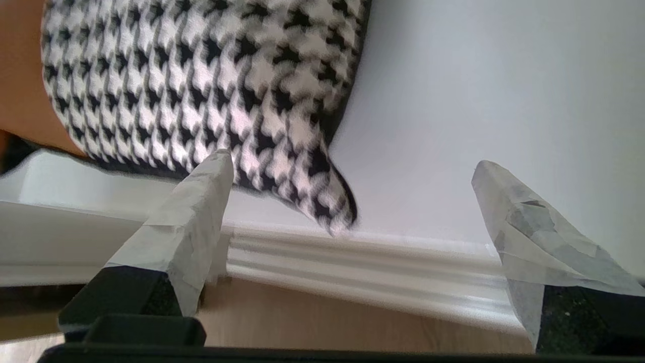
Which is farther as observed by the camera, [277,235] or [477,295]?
[277,235]

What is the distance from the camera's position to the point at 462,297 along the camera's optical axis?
55.3 cm

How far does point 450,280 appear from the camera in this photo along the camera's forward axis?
568mm

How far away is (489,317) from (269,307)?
50.6 cm

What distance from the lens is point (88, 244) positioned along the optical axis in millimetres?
523

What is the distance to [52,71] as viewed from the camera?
21.1 centimetres

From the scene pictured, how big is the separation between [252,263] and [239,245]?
0.196 ft

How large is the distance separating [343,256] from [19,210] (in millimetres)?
526

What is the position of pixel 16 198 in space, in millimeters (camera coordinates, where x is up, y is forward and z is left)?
(-23, 438, 408)

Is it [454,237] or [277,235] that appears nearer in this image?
[454,237]

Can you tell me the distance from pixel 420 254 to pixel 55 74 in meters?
0.570

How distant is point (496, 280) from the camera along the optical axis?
0.534 m

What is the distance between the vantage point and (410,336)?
2.110 ft

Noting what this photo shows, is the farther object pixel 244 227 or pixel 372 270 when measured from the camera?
pixel 244 227

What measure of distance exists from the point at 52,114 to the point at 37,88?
0.020m

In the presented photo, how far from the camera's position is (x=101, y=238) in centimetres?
53.8

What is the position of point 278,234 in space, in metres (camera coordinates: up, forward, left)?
(-0.120, 0.751, 0.094)

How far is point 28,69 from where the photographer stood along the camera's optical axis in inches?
8.60

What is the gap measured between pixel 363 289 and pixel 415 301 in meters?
0.100

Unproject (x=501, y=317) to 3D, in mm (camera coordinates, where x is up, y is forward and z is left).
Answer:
(-222, 521, -300)

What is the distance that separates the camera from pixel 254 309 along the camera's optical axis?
0.831 m
